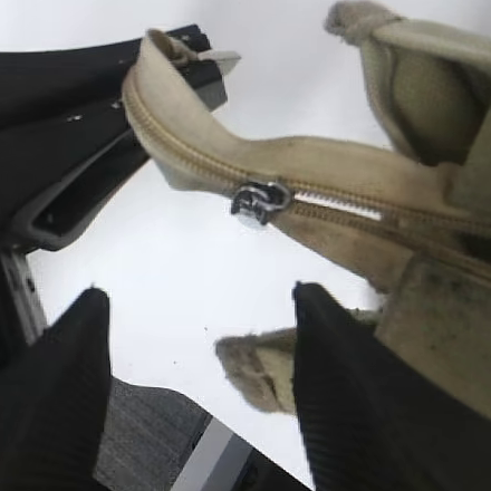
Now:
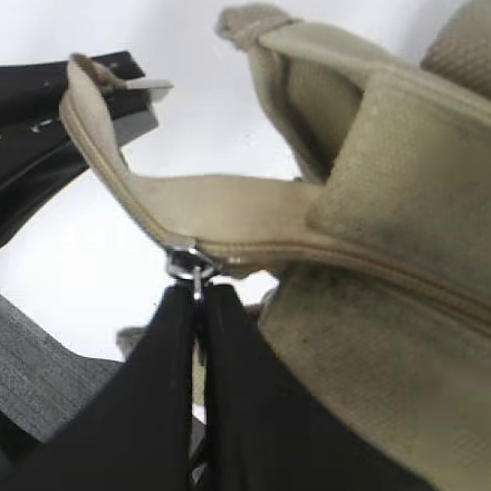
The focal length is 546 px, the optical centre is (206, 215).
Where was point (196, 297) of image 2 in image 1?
moved
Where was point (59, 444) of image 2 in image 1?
on the gripper
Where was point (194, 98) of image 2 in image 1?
[244, 102]
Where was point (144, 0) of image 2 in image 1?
[192, 5]
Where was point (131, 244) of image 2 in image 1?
[178, 254]
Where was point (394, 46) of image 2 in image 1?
hidden
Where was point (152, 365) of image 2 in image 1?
on the gripper
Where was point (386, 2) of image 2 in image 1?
out of view
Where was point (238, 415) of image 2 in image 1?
on the gripper
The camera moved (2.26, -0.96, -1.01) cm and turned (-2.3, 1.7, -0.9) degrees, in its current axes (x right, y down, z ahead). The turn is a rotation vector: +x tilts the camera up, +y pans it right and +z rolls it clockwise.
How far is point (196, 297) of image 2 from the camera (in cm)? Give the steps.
In image 1: it moved, so can't triangulate
Depth by eye ≈ 11.1 cm
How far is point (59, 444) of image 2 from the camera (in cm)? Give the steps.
In image 1: it moves with the camera, so can't triangulate
Depth by eye ≈ 6.6 cm
